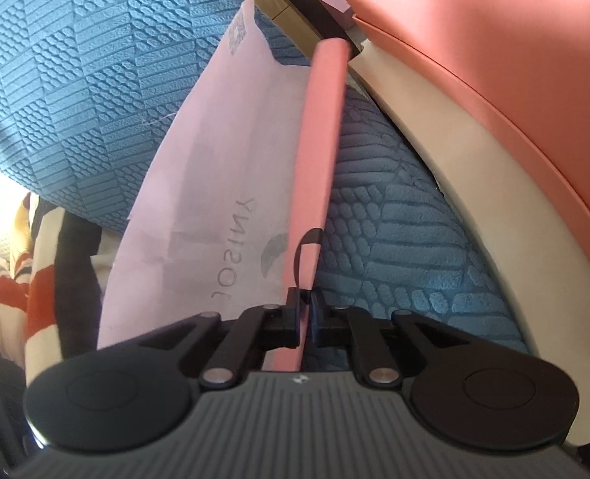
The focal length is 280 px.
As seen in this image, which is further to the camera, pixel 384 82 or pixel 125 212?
pixel 125 212

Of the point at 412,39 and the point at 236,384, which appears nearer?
the point at 236,384

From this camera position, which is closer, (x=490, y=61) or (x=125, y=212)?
(x=490, y=61)

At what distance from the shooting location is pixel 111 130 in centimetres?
24.2

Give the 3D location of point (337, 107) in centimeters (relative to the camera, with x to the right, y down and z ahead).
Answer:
(2.4, -7.6, 14.7)

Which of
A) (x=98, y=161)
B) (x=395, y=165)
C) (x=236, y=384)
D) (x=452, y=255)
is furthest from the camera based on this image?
(x=98, y=161)

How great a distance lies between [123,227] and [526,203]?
0.436 meters

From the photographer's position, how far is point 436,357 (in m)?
0.059

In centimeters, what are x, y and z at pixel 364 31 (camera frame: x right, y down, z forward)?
(6.6, -19.5, 20.5)

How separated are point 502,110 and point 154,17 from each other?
0.885 feet

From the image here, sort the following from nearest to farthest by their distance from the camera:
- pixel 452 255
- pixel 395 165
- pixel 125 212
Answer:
pixel 452 255 → pixel 395 165 → pixel 125 212

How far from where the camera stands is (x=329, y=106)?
148mm

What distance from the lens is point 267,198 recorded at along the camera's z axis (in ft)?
0.570

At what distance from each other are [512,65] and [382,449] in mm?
127

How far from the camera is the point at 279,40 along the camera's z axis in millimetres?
213

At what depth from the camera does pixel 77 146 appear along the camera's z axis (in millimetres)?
237

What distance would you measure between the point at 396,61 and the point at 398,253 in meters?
0.168

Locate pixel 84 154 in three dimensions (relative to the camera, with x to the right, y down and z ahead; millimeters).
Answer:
(-247, -94, 248)

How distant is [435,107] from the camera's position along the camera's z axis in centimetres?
16.3

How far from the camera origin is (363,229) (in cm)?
17.2

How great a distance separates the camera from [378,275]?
0.158 meters

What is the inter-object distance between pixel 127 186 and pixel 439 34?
1.152 ft

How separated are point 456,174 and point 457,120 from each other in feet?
0.131
